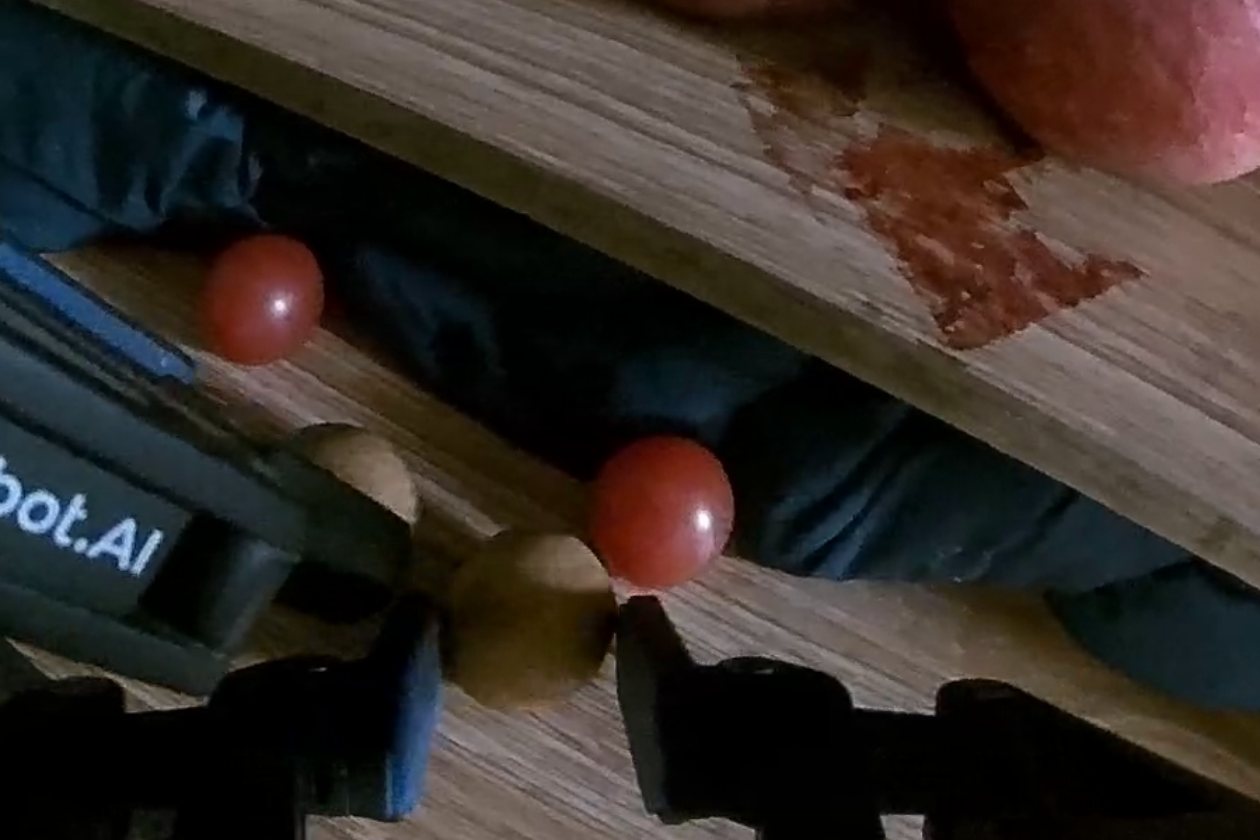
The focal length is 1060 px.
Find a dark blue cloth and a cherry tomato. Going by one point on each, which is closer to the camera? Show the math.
Dark blue cloth: at (70, 146), depth: about 19.4 cm
Cherry tomato: at (662, 511), depth: about 16.9 cm
Comparison: 16.9 < 19.4
Closer to the camera: cherry tomato
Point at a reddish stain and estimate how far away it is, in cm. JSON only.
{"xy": [966, 233], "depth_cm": 14.3}
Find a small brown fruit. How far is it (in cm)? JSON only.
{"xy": [530, 617], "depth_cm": 14.2}
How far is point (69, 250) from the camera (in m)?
0.21
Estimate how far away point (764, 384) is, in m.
0.17
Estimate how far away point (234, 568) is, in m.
0.10
